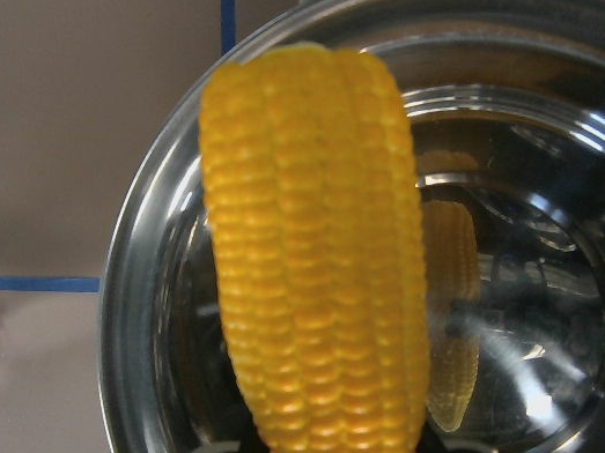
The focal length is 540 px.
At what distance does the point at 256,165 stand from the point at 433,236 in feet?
0.523

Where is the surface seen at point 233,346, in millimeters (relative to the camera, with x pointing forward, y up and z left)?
(122, -27, 16)

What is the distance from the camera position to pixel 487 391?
9.96 inches

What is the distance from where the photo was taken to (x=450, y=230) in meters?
0.253

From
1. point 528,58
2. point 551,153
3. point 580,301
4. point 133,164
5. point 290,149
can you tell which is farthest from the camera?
point 133,164

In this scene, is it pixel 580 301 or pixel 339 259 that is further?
pixel 580 301

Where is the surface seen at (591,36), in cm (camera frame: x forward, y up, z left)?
(15.6, 5.5, -8.4)

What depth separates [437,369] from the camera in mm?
258

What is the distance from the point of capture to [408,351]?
0.118 meters

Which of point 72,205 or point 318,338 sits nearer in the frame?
point 318,338

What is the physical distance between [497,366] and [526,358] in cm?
1.3

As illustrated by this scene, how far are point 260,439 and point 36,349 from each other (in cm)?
32.6

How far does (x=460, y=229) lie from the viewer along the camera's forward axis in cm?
25.2

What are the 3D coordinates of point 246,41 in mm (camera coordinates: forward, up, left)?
(182, 63, 19)

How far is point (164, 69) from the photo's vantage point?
1.150 ft

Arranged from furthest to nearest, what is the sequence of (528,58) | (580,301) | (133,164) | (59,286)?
1. (59,286)
2. (133,164)
3. (580,301)
4. (528,58)

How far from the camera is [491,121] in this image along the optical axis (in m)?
0.217

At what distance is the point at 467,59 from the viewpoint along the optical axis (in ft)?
0.602

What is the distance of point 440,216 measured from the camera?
25.3 centimetres

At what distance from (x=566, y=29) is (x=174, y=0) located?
0.871 ft

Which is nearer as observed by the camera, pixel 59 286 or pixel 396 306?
pixel 396 306

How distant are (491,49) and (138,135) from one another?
0.824 feet

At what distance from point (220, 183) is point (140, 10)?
0.957ft
